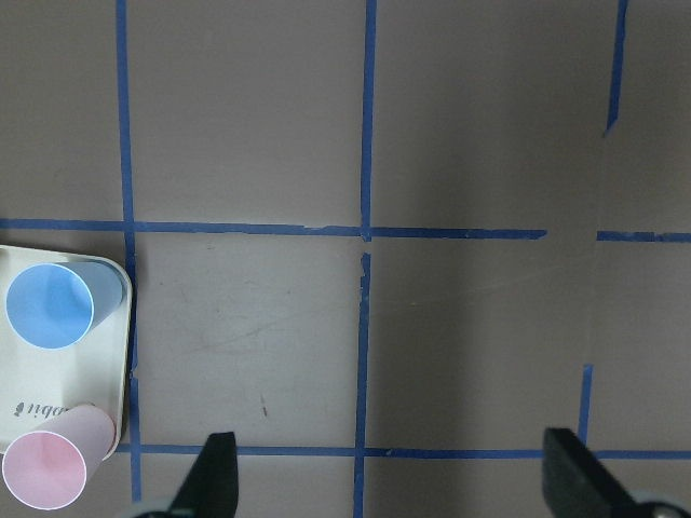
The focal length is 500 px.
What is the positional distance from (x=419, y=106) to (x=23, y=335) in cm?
41.9

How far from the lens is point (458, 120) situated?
0.50 meters

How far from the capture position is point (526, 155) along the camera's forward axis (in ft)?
1.65

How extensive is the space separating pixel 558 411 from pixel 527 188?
24.2 centimetres

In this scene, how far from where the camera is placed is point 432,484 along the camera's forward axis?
0.55 m

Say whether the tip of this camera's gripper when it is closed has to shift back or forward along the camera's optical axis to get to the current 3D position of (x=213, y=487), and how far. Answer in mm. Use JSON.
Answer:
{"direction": "back", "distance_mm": 39}

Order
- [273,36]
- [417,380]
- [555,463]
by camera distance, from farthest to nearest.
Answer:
1. [417,380]
2. [273,36]
3. [555,463]

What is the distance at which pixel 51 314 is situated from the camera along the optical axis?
473 millimetres

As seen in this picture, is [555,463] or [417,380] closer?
[555,463]

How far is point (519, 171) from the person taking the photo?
0.50m

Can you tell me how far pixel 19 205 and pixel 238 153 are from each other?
0.23 m

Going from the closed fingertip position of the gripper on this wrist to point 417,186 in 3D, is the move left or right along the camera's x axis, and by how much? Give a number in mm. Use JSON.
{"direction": "right", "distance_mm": 57}

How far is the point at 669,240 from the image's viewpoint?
51.6cm

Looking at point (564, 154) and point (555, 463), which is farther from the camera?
point (564, 154)

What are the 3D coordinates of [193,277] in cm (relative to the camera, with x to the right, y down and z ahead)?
(-15.8, 1.7, 51.3)

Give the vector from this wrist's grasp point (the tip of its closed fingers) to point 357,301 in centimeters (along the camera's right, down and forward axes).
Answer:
(-0.3, -1.5, 35.9)

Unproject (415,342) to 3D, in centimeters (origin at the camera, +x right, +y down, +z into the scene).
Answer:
(7.0, 8.6, 52.6)

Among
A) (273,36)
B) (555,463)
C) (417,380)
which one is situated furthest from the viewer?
(417,380)

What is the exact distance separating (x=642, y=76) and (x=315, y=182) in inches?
13.41

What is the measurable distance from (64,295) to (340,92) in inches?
13.34

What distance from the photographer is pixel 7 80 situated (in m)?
0.48

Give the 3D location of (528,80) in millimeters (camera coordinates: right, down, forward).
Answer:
(177, -178, 492)

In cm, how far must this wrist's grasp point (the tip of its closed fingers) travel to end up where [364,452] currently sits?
40.9

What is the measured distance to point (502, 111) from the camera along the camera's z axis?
0.50 m

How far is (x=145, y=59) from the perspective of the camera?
484mm

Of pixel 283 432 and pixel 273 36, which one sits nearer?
pixel 273 36

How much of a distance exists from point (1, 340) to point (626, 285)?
65.2cm
